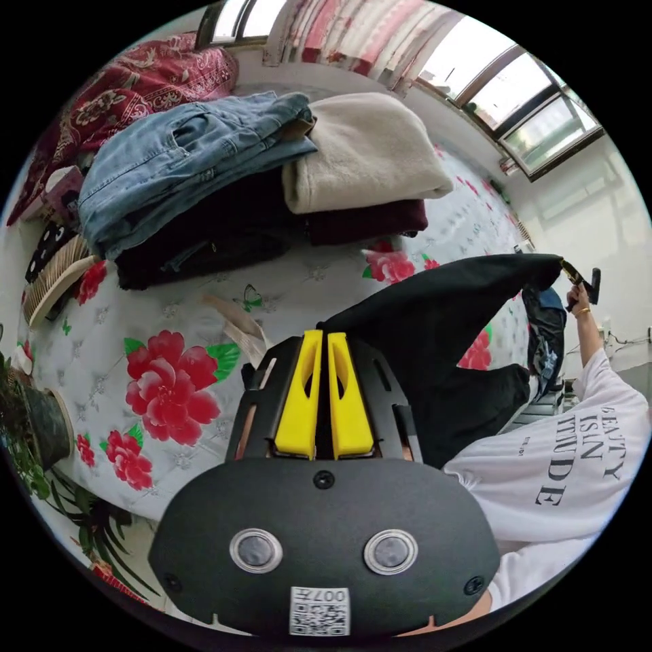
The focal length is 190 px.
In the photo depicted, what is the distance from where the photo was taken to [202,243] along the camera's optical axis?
251mm

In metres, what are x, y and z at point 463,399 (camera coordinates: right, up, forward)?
(0.364, -0.184, 0.415)

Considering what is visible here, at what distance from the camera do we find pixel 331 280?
0.387 meters

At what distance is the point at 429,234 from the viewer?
52.8 cm

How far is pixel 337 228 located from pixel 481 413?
61.4 centimetres

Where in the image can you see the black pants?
(441, 319)

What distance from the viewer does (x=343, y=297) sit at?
388 millimetres

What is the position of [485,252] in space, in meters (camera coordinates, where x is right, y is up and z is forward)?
(0.709, 0.352, 0.640)

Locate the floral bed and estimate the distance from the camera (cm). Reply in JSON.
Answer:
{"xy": [176, 326], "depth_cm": 27.9}

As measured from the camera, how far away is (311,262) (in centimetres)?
38.2

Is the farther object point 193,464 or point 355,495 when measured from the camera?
point 193,464

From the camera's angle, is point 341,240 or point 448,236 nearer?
point 341,240

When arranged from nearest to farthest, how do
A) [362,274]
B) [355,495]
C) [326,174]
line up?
[355,495], [326,174], [362,274]

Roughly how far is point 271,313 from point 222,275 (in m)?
0.123

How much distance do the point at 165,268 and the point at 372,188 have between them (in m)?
0.360

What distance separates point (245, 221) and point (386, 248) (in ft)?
1.140

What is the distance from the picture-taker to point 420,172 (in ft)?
0.744

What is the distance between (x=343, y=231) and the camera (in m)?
0.329

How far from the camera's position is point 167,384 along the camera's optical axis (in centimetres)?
25.6
